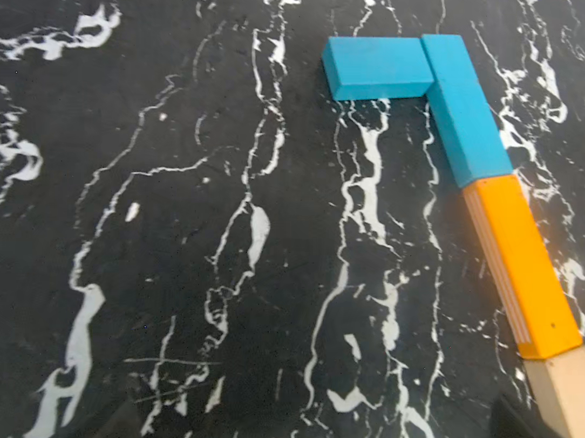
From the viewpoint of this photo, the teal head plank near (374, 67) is 0.201 m away.
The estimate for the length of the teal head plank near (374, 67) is 0.063 m.
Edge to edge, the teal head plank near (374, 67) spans 0.033 m.
